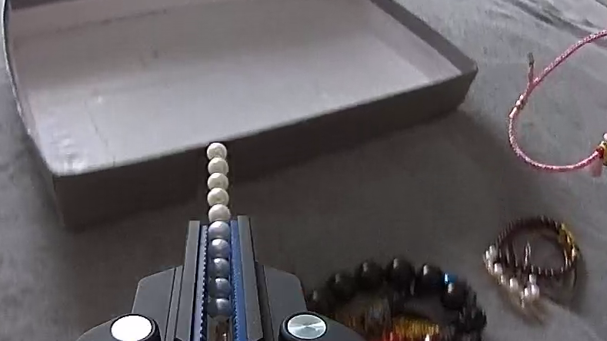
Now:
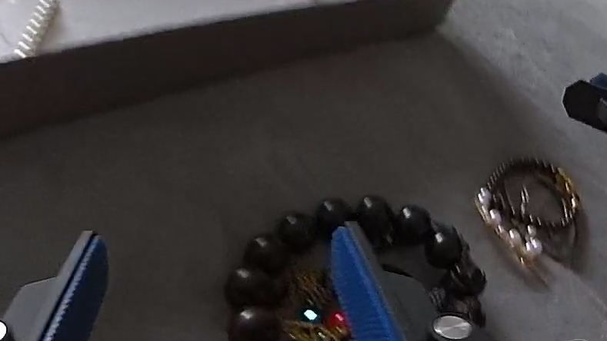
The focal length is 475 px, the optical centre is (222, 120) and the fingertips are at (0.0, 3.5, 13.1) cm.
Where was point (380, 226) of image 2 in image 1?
[404, 280]
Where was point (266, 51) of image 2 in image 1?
[317, 144]
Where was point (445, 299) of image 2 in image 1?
[454, 335]
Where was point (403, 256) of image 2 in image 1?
[422, 303]
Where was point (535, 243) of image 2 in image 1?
[533, 289]
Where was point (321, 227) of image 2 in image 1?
[360, 283]
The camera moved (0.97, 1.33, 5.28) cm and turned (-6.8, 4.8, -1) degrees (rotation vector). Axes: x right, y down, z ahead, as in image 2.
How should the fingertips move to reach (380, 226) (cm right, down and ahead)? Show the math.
Same point in image 1: (404, 280)
Lens distortion: too large to triangulate
Estimated depth ≈ 15.5 cm
Right of the camera ≈ 5.5 cm
Down from the camera ≈ 3.7 cm
From the fingertips = (right, down, depth) - fingertips = (5.5, 3.7, 15.5) - (0.0, 3.5, 13.1) = (5.5, 0.2, 2.4) cm
Is that point where the fingertips would close? no
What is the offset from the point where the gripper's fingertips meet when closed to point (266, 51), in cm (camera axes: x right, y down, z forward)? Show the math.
Same point in image 1: (317, 144)
Lens distortion: small
Without the rotation = (317, 144) rotated by (6.8, -4.8, 1) degrees = (276, 89)
Parallax in y = 89 - 51 = 38 px
Pixels from centre = 89 - 120 = -31 px
Depth = (focal length × move down - pixels from centre × move ahead) / parallax = (475 × 1.33 - (-31) × 5.28) / 38 = (631.75 - (-163.68)) / 38 = 795.43 / 38 = 20.9 cm
Right of the camera = (x - centre x) × depth / focal length = (266 - 222) × 20.9 / 475 = 1.9 cm
Down from the camera = (y - centre y) × depth / focal length = (51 - 120) × 20.9 / 475 = -3.0 cm
From the fingertips = (right, down, depth) - fingertips = (1.9, -3.0, 20.9) - (0.0, 3.5, 13.1) = (1.9, -6.5, 7.8) cm
Is that point where the fingertips would close? no
